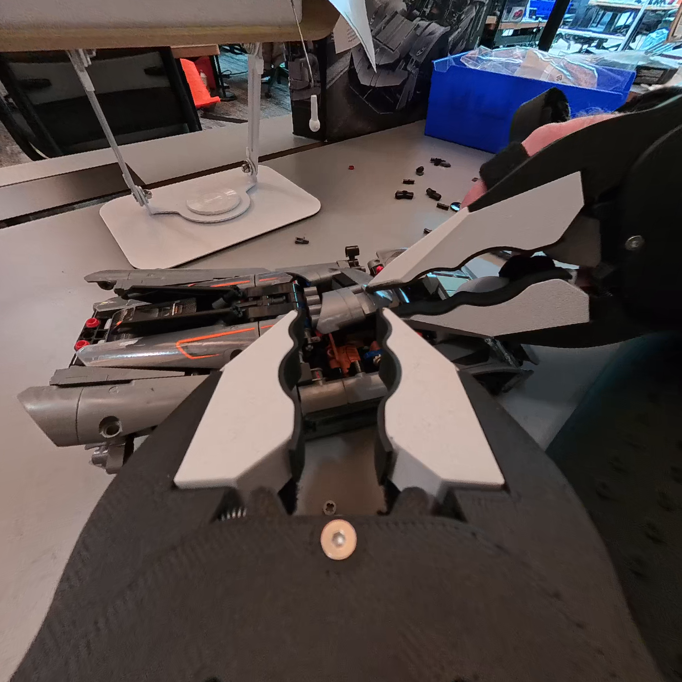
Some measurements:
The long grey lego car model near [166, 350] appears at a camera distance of 13.6 cm.
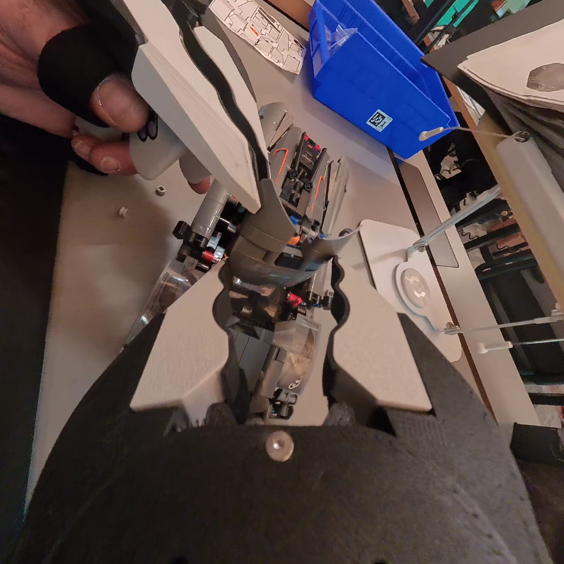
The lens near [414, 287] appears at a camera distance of 35.3 cm.
